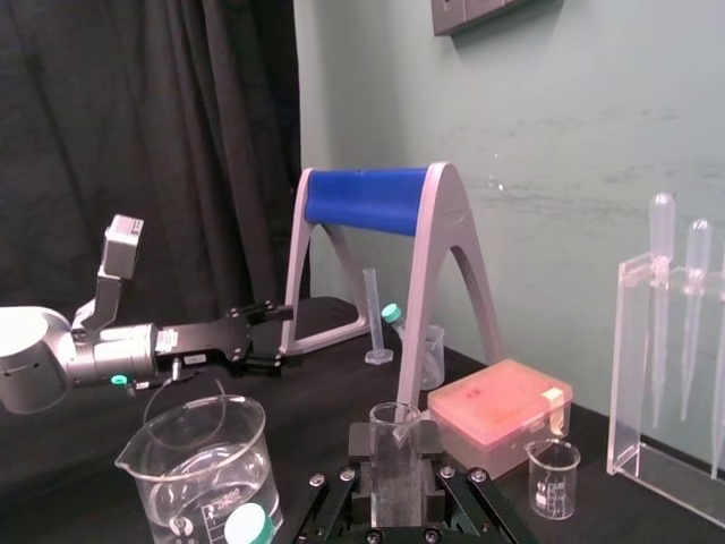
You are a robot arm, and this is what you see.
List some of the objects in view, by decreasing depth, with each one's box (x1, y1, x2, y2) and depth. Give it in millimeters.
black curtain: [0, 0, 299, 324], 1087 mm
plastic graduated cylinder: [362, 269, 393, 365], 645 mm
clear acrylic rack: [607, 239, 725, 528], 623 mm
clear plastic beaker: [420, 325, 445, 391], 555 mm
pink lidded plastic box: [428, 359, 573, 478], 395 mm
clear plastic beaker: [526, 439, 581, 520], 363 mm
clear plastic beaker: [116, 396, 282, 544], 328 mm
plastic transfer pipette: [649, 194, 675, 428], 316 mm
plastic transfer pipette: [681, 220, 711, 420], 306 mm

